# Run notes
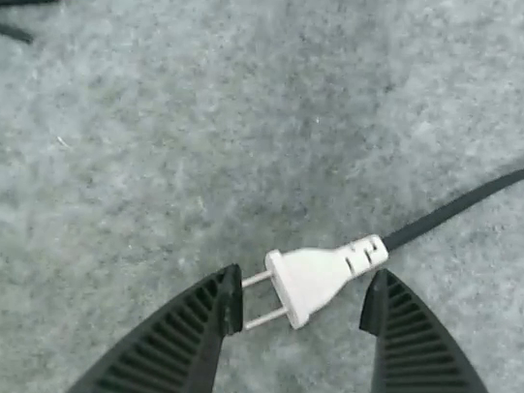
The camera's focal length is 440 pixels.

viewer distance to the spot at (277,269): 6 inches
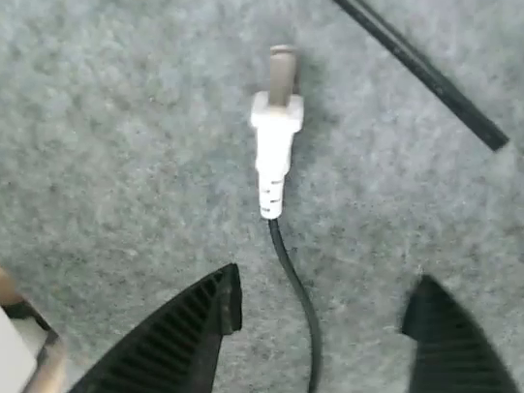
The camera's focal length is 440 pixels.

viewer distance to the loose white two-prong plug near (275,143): 5 inches
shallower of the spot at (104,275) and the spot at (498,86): the spot at (498,86)
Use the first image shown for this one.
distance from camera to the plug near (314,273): 6 inches
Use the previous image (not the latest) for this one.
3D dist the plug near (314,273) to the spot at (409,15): 4 inches
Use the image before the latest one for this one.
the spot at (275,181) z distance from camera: 6 inches
